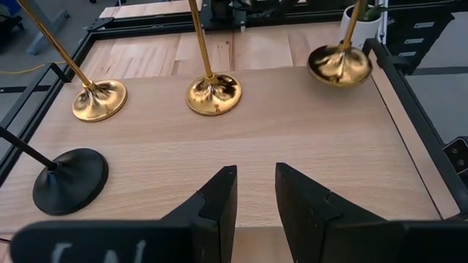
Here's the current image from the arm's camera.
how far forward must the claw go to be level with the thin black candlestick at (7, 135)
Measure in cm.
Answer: About 6.9 cm
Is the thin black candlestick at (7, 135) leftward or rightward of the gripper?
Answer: Left
